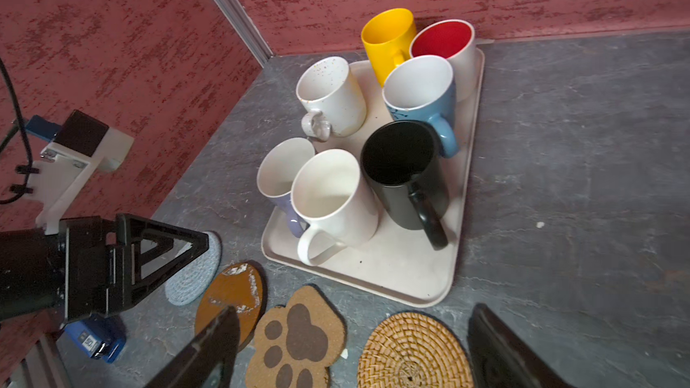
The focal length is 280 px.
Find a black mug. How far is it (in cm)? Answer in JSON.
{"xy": [400, 155], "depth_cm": 34.4}
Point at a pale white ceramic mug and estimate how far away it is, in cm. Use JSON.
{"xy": [339, 99], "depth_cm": 39.9}
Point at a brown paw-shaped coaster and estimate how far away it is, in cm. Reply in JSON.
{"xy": [301, 334], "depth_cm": 32.0}
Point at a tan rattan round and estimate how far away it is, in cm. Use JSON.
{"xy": [413, 366], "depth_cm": 26.1}
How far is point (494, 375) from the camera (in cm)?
8.0
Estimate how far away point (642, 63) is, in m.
0.334
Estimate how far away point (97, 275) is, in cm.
20.0
